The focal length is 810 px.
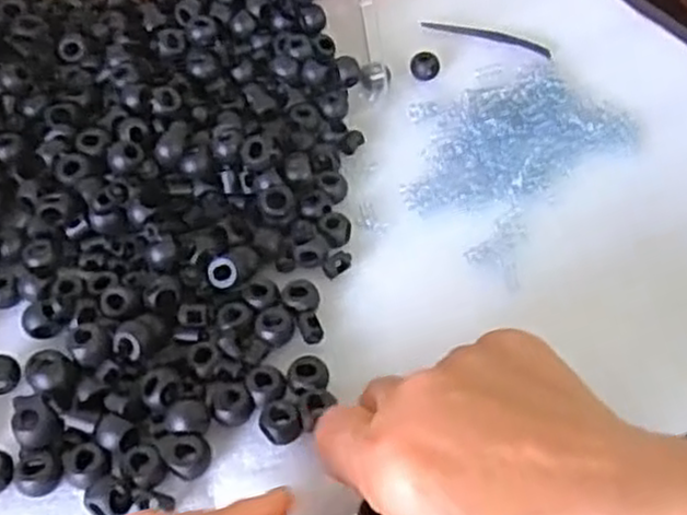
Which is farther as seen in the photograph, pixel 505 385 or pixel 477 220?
pixel 477 220

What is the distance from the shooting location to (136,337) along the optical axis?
35.6 centimetres

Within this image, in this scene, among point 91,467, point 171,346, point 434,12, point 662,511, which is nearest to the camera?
point 662,511

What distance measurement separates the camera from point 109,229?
41.1 centimetres

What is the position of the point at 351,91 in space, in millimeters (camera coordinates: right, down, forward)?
(5, -96, 463)

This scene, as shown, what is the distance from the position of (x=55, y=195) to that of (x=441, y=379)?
24.3 centimetres

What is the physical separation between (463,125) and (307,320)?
0.15m

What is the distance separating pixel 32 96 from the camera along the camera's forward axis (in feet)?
1.50

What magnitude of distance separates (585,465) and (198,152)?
262mm

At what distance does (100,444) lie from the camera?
1.101 ft

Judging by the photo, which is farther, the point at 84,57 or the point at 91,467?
the point at 84,57

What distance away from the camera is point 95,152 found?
0.42 meters

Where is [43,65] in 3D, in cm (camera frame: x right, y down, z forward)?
(-16.8, -10.9, 46.4)

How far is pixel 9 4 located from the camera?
468 mm

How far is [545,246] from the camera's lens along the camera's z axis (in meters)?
0.39

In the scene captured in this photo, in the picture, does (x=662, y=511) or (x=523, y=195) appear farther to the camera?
(x=523, y=195)

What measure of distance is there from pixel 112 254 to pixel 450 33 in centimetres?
25.6

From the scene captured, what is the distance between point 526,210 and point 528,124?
6.2cm

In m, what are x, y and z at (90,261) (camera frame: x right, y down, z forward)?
(-0.122, 0.002, 0.406)

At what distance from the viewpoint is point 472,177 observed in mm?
424

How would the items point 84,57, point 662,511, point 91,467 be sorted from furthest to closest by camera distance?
point 84,57 → point 91,467 → point 662,511

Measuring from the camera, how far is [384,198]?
422mm

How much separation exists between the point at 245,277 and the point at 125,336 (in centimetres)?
6.1
